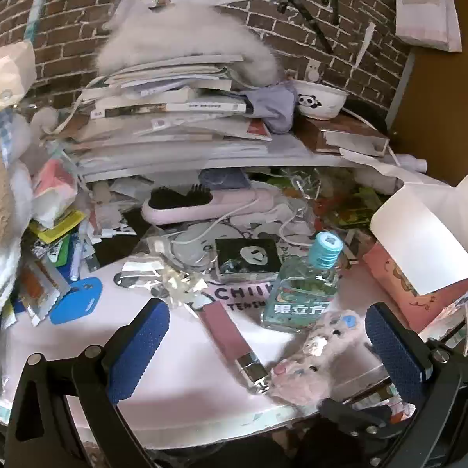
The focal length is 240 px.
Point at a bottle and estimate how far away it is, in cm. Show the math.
Position in the image: (304, 288)
Endpoints: (279, 271), (334, 296)
Span in pixels = √((334 - 279)² + (296 - 271)²) = 60 px
Real span ≈ 4.9 cm
Depth = focal length × real span / span in pixels = 240 × 4.9 / 60 = 19.6 cm
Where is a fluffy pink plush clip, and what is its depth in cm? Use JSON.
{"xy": [300, 379], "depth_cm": 15.7}
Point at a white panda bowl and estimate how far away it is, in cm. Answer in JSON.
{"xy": [318, 100], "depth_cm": 36.2}
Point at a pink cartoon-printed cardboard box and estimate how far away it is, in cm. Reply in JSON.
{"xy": [439, 236], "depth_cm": 20.1}
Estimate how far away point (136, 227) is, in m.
0.280
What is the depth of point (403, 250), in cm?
22.0
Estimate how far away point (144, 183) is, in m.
0.342
